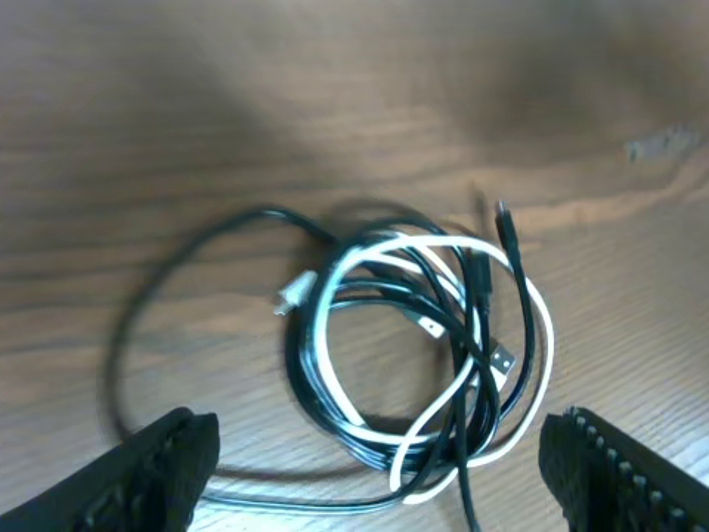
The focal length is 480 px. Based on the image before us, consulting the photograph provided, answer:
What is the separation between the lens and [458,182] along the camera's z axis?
0.257 m

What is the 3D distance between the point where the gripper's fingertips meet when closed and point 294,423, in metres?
0.121

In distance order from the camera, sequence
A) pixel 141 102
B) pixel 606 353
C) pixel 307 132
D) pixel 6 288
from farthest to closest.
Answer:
pixel 606 353, pixel 307 132, pixel 141 102, pixel 6 288

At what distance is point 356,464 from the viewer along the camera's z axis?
0.214 metres

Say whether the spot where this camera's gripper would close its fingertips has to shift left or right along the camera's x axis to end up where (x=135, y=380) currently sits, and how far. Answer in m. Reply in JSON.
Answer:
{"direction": "left", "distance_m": 0.089}

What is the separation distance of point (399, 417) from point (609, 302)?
6.06 inches

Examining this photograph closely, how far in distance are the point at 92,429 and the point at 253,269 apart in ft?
0.277

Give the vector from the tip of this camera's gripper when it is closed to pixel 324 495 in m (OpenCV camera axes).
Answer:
(-0.018, 0.065, 0.112)

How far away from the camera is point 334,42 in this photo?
243 mm

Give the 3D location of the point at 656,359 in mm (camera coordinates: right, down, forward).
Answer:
(190, 59, 289)

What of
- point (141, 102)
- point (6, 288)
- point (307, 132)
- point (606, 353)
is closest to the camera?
point (6, 288)

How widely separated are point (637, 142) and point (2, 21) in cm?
35.0

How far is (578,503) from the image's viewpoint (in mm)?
86

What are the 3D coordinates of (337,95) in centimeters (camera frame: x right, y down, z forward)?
(-0.8, -8.5, 23.9)

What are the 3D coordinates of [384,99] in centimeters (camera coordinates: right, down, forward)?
(1.6, -8.6, 24.8)

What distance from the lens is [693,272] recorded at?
1.031 ft

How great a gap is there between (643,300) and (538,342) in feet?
0.295

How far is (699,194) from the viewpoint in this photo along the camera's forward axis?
1.081 feet

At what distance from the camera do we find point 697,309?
12.21 inches

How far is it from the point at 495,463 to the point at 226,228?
174 mm

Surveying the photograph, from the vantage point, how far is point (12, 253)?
0.597 feet

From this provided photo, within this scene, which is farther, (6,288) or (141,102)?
(141,102)

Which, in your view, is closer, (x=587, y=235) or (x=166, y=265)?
(x=166, y=265)

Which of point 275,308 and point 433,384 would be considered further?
point 433,384

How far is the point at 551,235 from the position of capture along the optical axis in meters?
0.274

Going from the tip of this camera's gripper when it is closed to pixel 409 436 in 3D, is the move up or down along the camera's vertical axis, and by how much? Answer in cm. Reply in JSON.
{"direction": "down", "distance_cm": 4.3}

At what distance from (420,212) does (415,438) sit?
0.361ft
